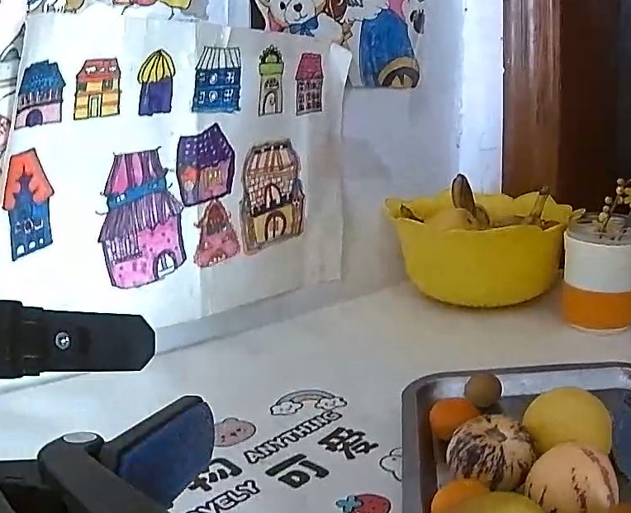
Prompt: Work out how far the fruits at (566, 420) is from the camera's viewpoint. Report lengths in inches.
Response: 12.6 in

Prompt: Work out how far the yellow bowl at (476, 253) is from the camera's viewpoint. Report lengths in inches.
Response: 22.9 in

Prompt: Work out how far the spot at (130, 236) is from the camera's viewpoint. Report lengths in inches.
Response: 19.5 in

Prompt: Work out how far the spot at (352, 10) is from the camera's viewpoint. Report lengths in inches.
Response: 24.4 in

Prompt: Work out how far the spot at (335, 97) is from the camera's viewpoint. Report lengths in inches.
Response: 24.7 in

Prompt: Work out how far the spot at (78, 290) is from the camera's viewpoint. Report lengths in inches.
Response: 18.4 in

